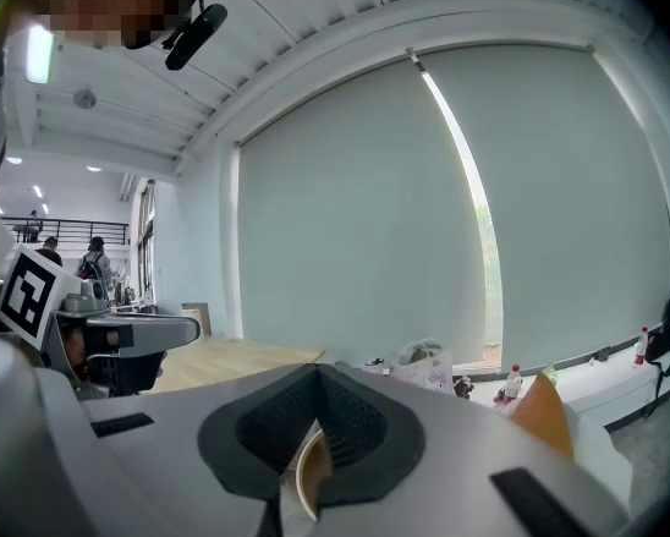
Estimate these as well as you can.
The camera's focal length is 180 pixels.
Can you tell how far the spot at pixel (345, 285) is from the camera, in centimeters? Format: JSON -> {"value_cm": 109.8}
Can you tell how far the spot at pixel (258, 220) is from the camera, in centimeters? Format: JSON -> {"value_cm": 138.9}
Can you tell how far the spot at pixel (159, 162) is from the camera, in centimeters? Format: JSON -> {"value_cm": 164.3}
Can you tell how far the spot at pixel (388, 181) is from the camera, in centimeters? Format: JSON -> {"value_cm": 98.3}
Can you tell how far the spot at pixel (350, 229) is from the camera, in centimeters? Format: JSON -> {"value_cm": 108.0}
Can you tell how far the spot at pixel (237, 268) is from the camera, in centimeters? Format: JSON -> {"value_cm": 147.0}
